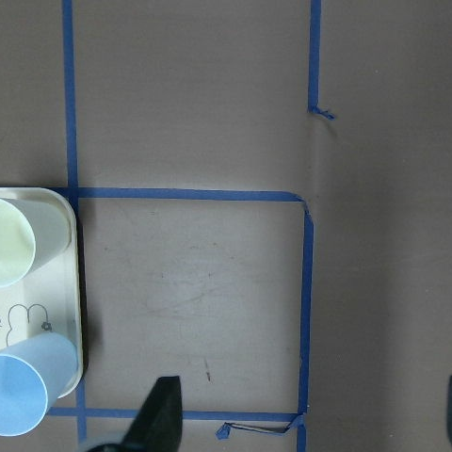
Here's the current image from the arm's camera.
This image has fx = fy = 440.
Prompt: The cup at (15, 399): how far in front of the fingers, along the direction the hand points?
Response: roughly 24.8 centimeters

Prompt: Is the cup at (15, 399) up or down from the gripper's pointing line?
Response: down

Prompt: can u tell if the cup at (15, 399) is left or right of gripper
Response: left

